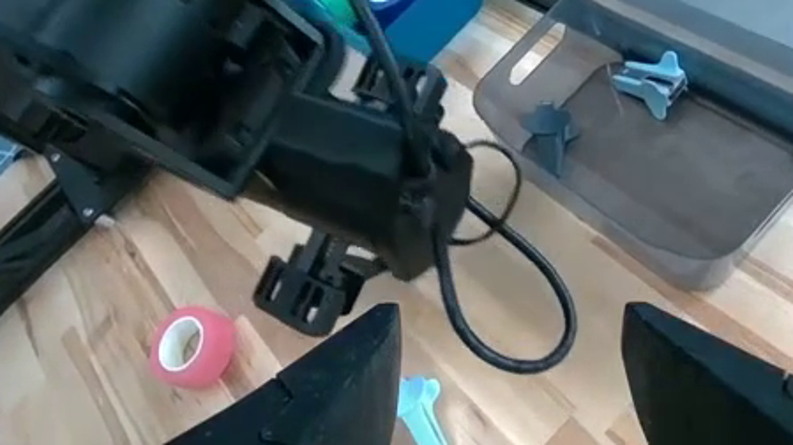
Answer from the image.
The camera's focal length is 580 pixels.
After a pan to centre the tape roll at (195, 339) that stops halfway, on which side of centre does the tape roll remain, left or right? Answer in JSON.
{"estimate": "left"}
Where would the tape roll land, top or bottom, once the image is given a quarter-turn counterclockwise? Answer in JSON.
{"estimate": "bottom"}
